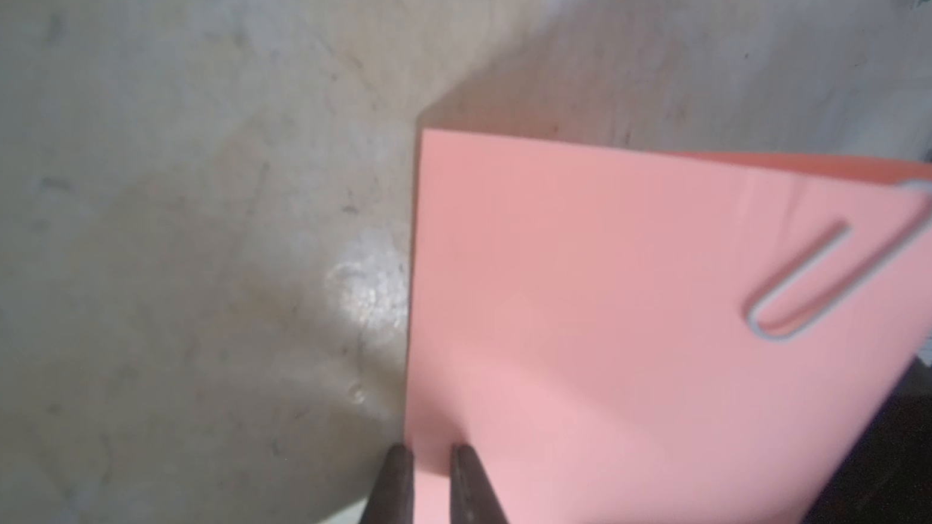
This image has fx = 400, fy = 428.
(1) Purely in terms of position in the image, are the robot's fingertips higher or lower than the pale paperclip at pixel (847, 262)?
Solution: lower
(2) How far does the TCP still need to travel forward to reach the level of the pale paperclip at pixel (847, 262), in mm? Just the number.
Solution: 8
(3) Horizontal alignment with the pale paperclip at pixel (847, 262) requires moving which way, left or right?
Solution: right
